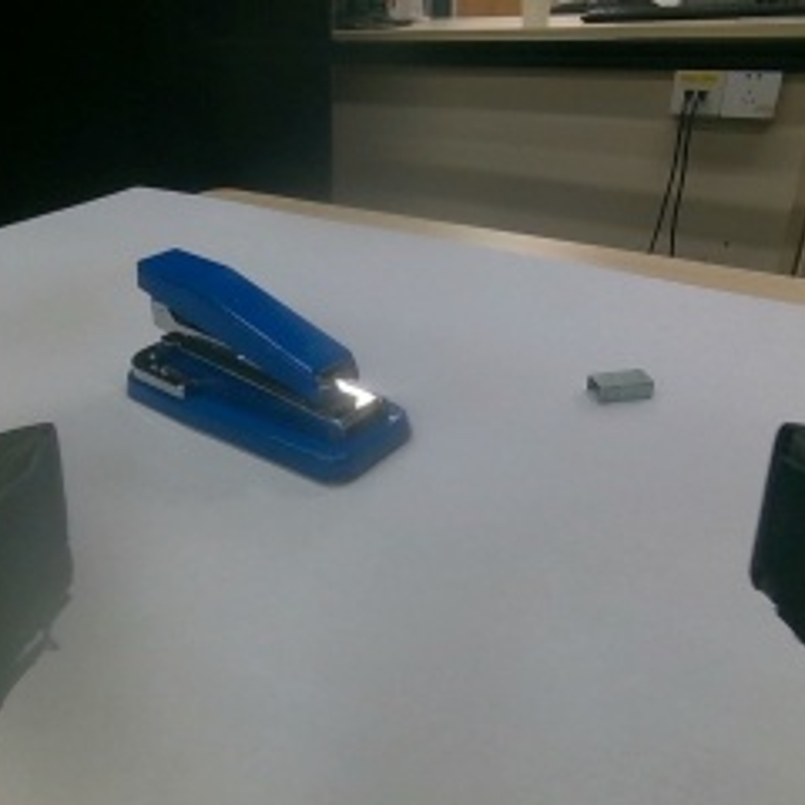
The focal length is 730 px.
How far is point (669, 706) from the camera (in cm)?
18.0
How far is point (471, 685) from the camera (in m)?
0.19
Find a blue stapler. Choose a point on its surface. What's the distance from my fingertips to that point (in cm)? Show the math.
Where the fingertips would meet: at (397, 457), depth ≈ 11.2 cm
Blue stapler: at (246, 373), depth ≈ 29.5 cm
Ahead = object depth − fingertip depth = 29.5 − 11.2 = 18.3 cm
Right of the fingertips ≈ -4.6 cm
Down from the fingertips ≈ -2.0 cm
Total distance = √(ahead² + right² + down²) = √(18.3² + (-4.6)² + (-2.0)²) = 19.0 cm
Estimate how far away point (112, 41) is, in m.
1.04
